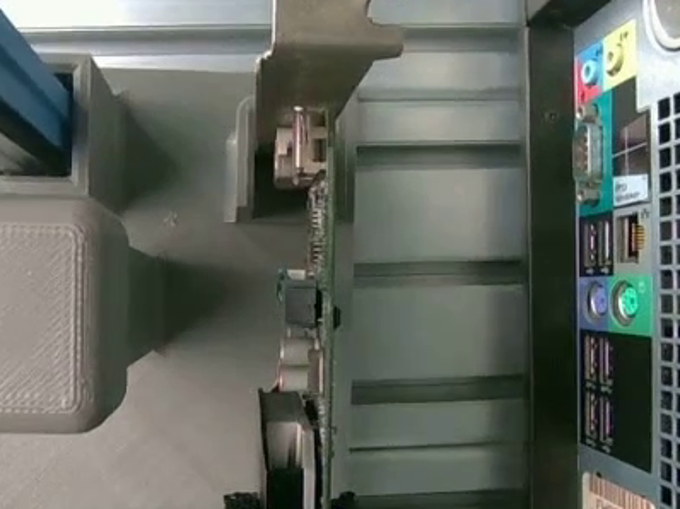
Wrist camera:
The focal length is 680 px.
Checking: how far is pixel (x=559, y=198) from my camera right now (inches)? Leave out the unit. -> 8.8
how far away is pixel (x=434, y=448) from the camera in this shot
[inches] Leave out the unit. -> 9.1
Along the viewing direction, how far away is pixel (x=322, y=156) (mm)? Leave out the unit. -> 145
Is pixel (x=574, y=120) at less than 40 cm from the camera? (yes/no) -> Yes.
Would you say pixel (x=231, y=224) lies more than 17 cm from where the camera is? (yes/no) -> Yes.
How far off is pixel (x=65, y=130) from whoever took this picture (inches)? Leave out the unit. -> 6.9
